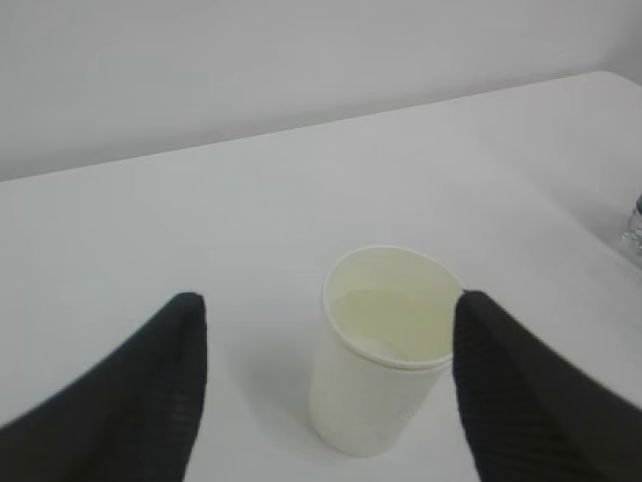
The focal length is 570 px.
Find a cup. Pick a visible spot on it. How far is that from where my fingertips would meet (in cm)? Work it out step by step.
Where the fingertips would meet: pixel (331, 334), depth ≈ 12.0 cm
Cup: pixel (358, 360), depth ≈ 24.0 cm
Ahead = object depth - fingertip depth = 24.0 - 12.0 = 12.0 cm
Right of the fingertips ≈ 1.3 cm
Down from the fingertips ≈ 4.2 cm
Distance = √(ahead² + right² + down²) = √(12.0² + 1.3² + 4.2²) = 12.8 cm
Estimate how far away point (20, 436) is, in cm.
7.0
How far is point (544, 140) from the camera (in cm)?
62.5
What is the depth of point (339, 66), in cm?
55.0
